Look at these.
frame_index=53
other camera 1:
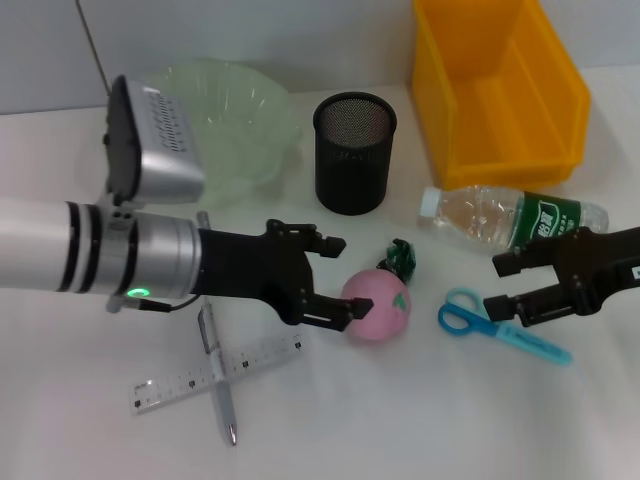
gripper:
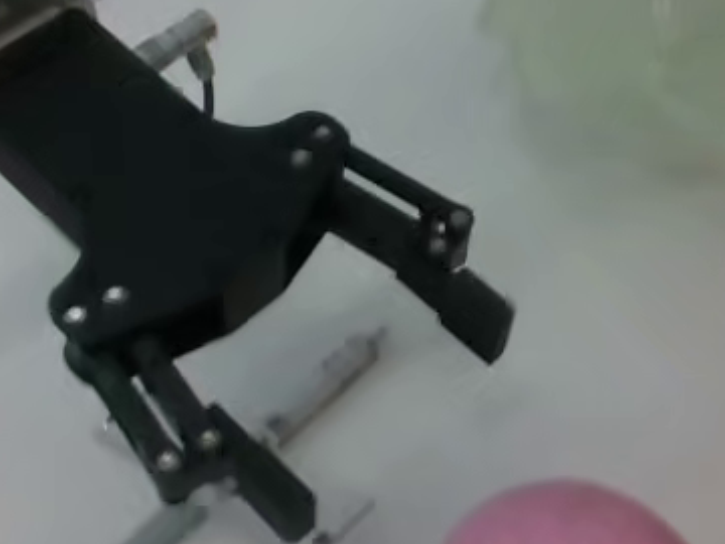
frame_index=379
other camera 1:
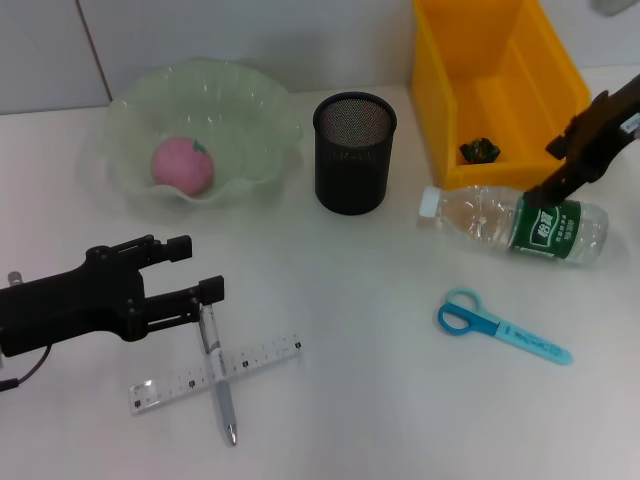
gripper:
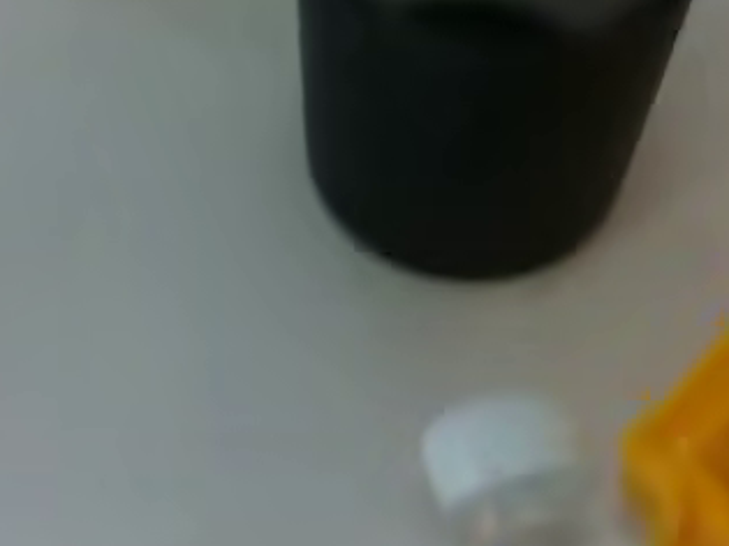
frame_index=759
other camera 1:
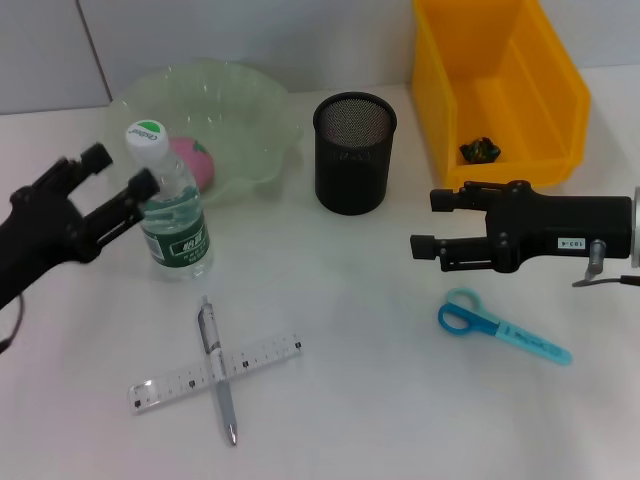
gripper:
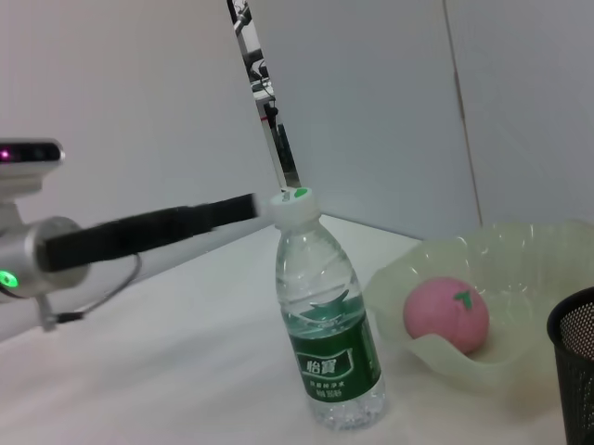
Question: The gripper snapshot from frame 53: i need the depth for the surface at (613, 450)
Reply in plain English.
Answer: The surface at (613, 450) lies at roughly 375 millimetres from the camera.

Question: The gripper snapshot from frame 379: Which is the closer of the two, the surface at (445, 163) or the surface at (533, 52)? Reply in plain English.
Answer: Measured from the camera, the closer of the surface at (445, 163) and the surface at (533, 52) is the surface at (533, 52).

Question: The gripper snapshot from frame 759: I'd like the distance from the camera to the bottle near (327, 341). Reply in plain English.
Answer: From the lens, the bottle near (327, 341) is about 392 millimetres away.

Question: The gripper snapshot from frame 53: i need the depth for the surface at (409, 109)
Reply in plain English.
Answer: Seen from the camera, the surface at (409, 109) lies at a depth of 583 millimetres.

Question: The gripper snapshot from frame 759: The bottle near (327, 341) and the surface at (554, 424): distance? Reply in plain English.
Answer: Measured point to point, the bottle near (327, 341) and the surface at (554, 424) are 159 millimetres apart.

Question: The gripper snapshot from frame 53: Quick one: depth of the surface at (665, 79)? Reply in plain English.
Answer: Looking through the camera, the surface at (665, 79) is about 517 millimetres away.

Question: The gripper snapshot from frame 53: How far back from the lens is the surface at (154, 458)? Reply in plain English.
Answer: From the lens, the surface at (154, 458) is about 284 millimetres away.

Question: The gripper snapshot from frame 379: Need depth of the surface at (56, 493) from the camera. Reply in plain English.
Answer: Looking through the camera, the surface at (56, 493) is about 314 millimetres away.

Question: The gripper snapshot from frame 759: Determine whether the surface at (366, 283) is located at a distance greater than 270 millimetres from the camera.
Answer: yep

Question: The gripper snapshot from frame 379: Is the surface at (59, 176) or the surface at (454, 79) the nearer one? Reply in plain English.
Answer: Comparing the surface at (59, 176) and the surface at (454, 79), the smaller distance from the camera belongs to the surface at (454, 79).

